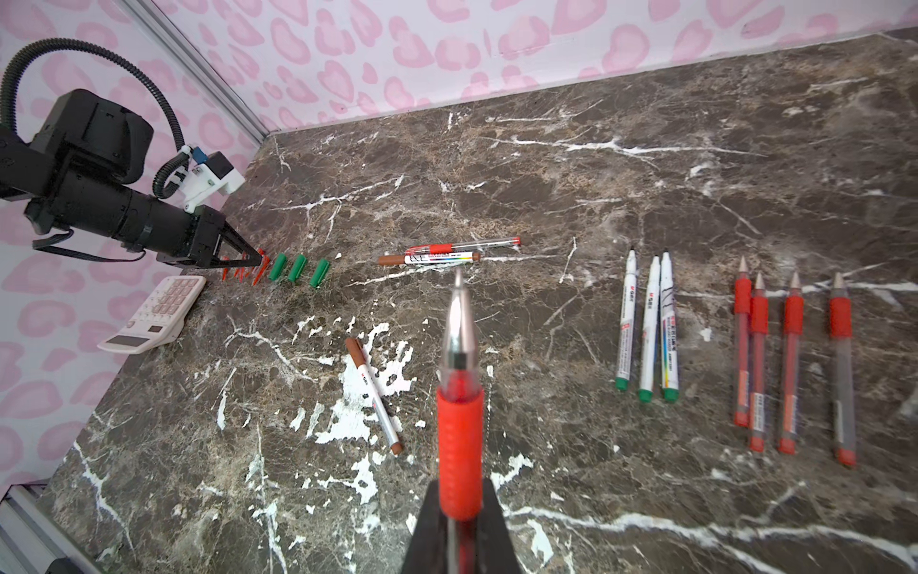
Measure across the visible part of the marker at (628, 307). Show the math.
Real span ≈ 12.9 cm
Opposite edges: (621, 390), (633, 249)
Span in pixels = sqrt((633 - 621)^2 + (390 - 249)^2) = 142 px
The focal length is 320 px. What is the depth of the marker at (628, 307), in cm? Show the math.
Depth = focal length * real span / span in pixels = 320 * 12.9 / 142 = 29.1 cm
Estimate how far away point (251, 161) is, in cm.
71.0
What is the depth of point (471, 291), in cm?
37.0
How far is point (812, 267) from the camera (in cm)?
26.7
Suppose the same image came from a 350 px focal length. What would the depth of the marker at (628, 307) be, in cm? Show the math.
Depth = focal length * real span / span in pixels = 350 * 12.9 / 142 = 31.8 cm
